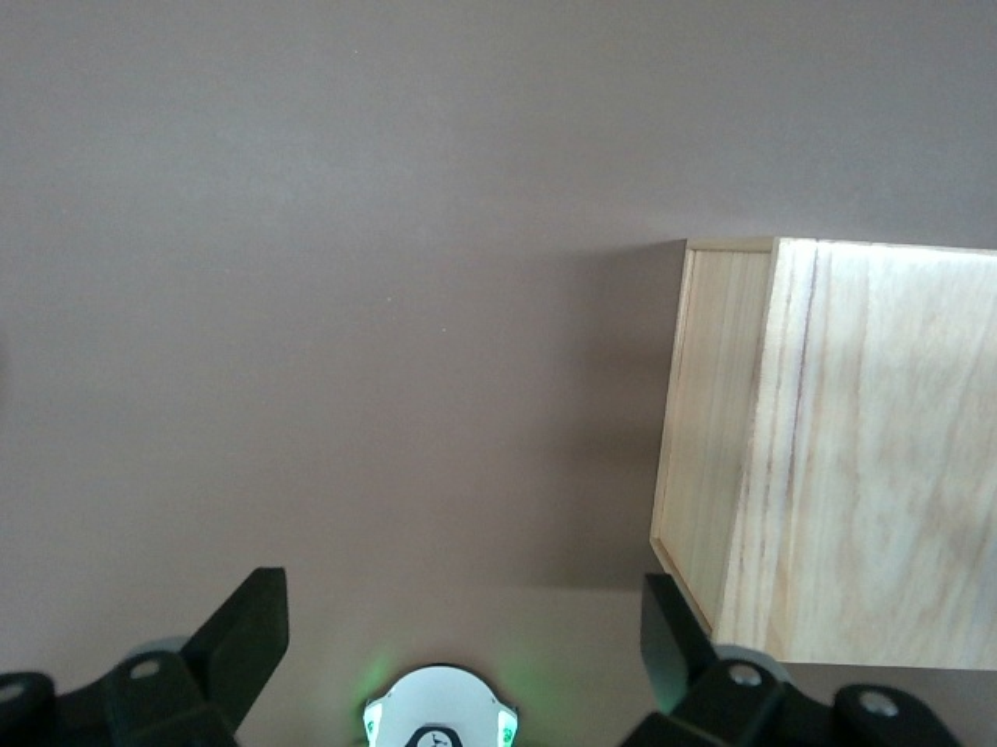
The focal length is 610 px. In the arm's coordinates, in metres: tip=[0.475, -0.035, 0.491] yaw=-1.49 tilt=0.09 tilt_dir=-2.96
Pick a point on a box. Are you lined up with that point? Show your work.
Box: at (841, 469)
Going straight down, the gripper lands at: (489, 357)
Gap right in the picture ≈ 0.273 m
Gap up in the picture ≈ -0.064 m
Picture right, in the arm's axes = (cos(yaw), sin(yaw)) = (cos(-1.49), sin(-1.49)) = (0.081, -0.997)
Picture up, in the arm's axes = (-sin(yaw), cos(yaw)) = (0.997, 0.081)
Move = gap right * picture right + gap up * picture up = 0.273 * (0.081, -0.997) + (-0.064) * (0.997, 0.081) = (-0.042, -0.277) m
Goal = tip + move = (0.475, -0.035) + (-0.042, -0.277) = (0.433, -0.312) m
Length of the move = sqrt((-0.042)^2 + (-0.277)^2) = 0.280 m
Lined up (within 0.02 m)? 0.280 >= 0.02, so no
